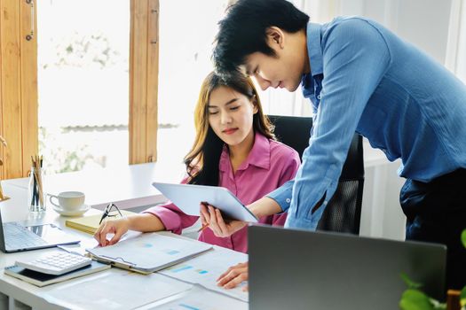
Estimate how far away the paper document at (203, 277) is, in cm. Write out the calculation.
Edges: (159, 271), (248, 301)
Real size ≈ 23.2 cm
Size in the image = √((248 − 159)² + (301 − 271)²) = 94 px
Focal length ≈ 550 px
Depth = focal length × real size ÷ size in the image = 550 × 23.2 ÷ 94 = 135.7 cm
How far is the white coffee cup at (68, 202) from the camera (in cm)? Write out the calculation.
Edges: (49, 201), (85, 198)
Real size ≈ 11.7 cm
Size in the image = √((85 − 49)² + (201 − 198)²) = 36 px
Depth = focal length × real size ÷ size in the image = 550 × 11.7 ÷ 36 = 178.8 cm
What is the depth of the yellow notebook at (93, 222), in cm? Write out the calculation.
Edges: (66, 226), (135, 213)
Real size ≈ 21.7 cm
Size in the image = √((135 − 66)² + (226 − 213)²) = 70 px
Depth = focal length × real size ÷ size in the image = 550 × 21.7 ÷ 70 = 170.5 cm
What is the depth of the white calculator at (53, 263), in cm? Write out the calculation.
Edges: (15, 264), (92, 260)
Real size ≈ 18.4 cm
Size in the image = √((92 − 15)² + (264 − 260)²) = 77 px
Depth = focal length × real size ÷ size in the image = 550 × 18.4 ÷ 77 = 131.4 cm
